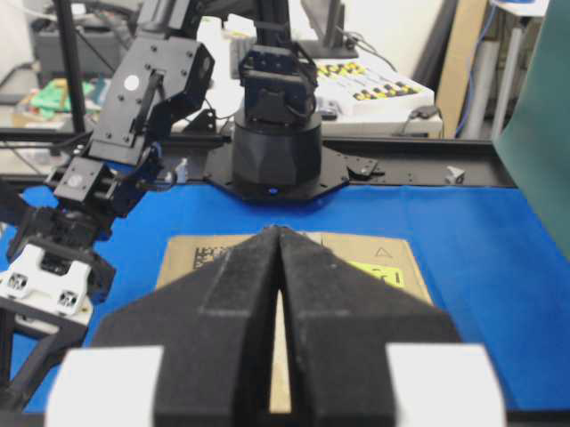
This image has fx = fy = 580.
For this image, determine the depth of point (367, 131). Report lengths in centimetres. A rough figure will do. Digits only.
116
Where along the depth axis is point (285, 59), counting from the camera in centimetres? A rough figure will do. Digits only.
65
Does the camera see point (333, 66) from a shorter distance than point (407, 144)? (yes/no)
No
